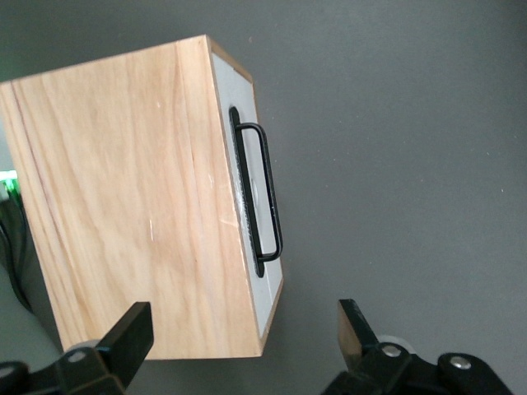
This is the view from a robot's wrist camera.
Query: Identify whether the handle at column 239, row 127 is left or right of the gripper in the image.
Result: left
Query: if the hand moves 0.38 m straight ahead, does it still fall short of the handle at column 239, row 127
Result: nope
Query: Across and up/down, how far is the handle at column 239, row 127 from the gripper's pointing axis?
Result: left: 0.020 m and up: 0.127 m
